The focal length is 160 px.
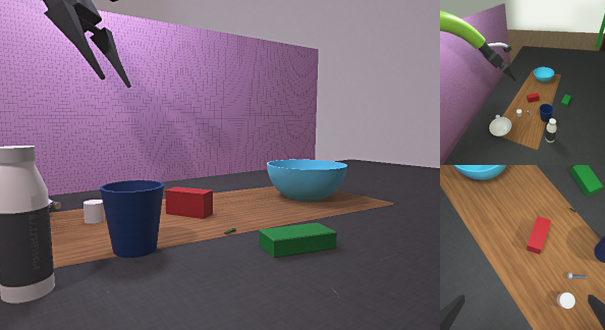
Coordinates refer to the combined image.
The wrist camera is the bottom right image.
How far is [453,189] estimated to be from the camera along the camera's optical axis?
17.11 inches

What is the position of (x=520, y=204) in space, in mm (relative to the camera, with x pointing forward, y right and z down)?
(423, -6, -115)

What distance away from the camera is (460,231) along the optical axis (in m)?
0.402

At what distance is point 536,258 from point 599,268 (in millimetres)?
154

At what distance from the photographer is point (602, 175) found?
451 mm

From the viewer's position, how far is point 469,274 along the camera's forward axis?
1.223 feet

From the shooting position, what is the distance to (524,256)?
384mm

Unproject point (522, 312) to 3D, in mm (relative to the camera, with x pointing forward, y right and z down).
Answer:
(350, 0, 143)

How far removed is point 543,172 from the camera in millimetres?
452

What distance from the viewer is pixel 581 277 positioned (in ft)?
1.181

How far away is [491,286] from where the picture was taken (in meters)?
0.366

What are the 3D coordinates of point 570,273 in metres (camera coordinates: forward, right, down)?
(0.359, 0.108, 0.060)

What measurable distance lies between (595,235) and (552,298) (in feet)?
0.632

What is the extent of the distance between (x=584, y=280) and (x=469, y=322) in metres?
0.272

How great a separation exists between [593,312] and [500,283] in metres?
0.218

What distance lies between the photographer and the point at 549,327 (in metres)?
0.341

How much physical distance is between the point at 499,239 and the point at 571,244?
0.178 metres
